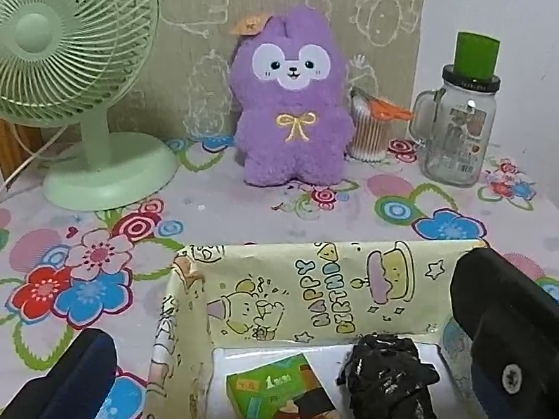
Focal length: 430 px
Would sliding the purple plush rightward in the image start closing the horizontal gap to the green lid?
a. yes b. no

a

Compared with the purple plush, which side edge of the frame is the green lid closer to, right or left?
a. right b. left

a

